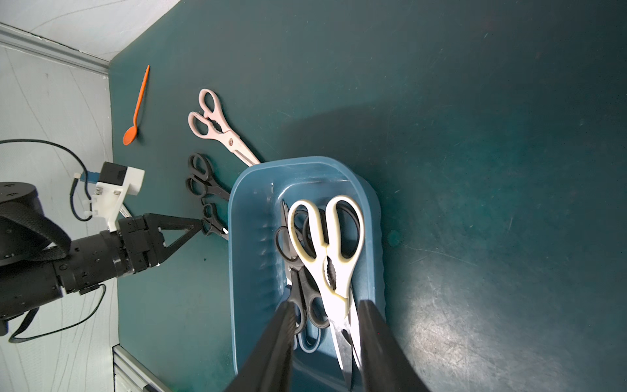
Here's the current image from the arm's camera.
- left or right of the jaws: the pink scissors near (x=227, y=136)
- Left.
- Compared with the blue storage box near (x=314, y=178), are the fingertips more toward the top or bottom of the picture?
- Bottom.
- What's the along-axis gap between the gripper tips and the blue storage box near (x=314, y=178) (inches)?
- Approximately 7.2 inches.
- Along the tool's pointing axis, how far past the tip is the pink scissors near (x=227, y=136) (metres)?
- Approximately 0.273 metres.
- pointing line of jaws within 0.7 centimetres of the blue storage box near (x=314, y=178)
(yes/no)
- No.
